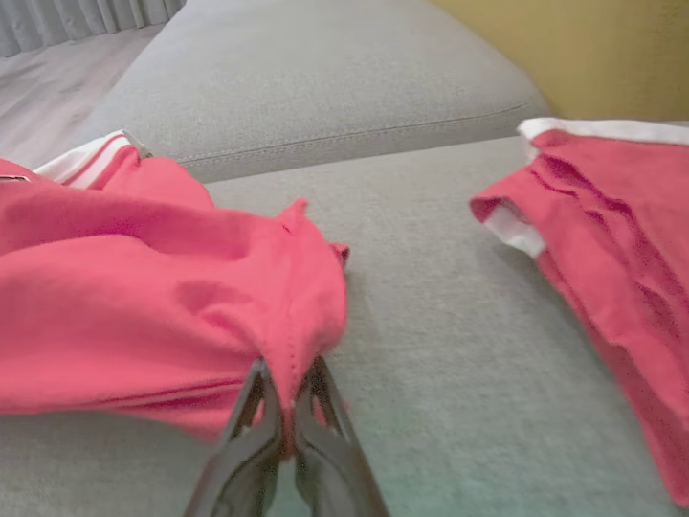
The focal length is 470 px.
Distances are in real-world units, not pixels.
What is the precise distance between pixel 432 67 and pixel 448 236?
14.49 inches

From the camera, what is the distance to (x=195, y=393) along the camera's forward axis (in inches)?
4.82

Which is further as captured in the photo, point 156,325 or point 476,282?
point 476,282

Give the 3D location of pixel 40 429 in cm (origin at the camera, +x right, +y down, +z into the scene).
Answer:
(-11.1, 6.1, 15.2)

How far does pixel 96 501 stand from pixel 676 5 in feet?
1.762

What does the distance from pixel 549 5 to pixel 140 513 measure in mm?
632

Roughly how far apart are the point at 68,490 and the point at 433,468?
11.7cm

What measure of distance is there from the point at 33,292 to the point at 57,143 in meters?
1.755

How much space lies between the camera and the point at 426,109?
0.501m

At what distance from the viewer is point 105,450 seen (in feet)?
0.474

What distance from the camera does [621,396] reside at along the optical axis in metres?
0.159

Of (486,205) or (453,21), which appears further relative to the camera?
(453,21)

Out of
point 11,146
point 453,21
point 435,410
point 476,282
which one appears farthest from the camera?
point 11,146

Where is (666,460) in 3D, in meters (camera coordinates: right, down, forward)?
(0.091, 0.057, 0.136)

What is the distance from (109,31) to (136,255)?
376.2 cm

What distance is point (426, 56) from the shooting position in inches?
22.79

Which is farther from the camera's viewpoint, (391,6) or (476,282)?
(391,6)

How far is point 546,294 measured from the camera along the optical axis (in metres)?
0.201

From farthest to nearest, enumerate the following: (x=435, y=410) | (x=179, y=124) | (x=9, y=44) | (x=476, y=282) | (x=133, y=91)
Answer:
1. (x=9, y=44)
2. (x=133, y=91)
3. (x=179, y=124)
4. (x=476, y=282)
5. (x=435, y=410)

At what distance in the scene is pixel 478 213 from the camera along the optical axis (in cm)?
22.5

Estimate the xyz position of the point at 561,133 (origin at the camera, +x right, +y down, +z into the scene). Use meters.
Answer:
(0.089, -0.051, 0.217)

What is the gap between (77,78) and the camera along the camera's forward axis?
231.1 cm

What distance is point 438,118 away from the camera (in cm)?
49.7
